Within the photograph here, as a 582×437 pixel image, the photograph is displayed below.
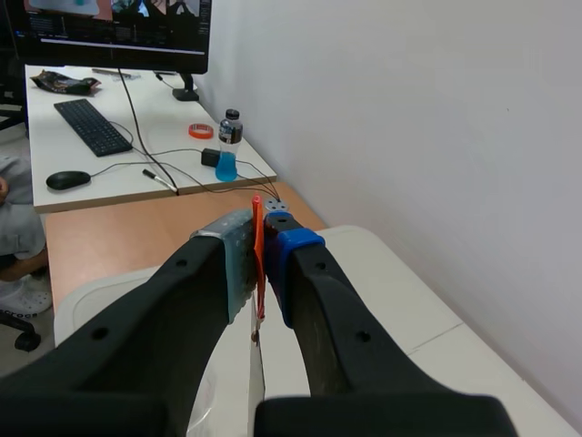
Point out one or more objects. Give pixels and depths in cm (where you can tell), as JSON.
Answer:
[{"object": "keyboard", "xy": [88, 125], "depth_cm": 118.2}, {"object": "thin orange handle", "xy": [258, 239]}, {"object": "small bottle", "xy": [227, 152], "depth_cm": 109.0}, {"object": "mouse", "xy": [66, 179], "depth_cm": 93.0}]

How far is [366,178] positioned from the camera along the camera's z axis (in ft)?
2.87

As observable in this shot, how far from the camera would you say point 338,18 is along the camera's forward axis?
85.2cm

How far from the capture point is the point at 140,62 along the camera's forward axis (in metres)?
1.25

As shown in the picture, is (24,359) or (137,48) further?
(24,359)

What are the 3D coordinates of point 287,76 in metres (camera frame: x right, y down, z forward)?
(-0.026, -0.421, 1.073)

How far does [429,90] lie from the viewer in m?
0.69

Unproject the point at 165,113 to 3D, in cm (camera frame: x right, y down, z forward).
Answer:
(-51.7, -40.8, 140.4)

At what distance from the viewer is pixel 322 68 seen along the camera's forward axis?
93.3 centimetres

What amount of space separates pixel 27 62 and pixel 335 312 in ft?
4.69

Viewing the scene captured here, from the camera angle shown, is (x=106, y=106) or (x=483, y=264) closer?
(x=483, y=264)

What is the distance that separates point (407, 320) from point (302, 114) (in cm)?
69.3

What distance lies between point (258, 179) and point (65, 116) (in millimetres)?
711

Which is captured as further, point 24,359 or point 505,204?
point 24,359

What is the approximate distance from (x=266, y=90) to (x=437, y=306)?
0.89 meters

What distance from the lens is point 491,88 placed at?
590 mm

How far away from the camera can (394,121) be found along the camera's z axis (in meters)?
0.77

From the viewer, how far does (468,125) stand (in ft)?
2.08
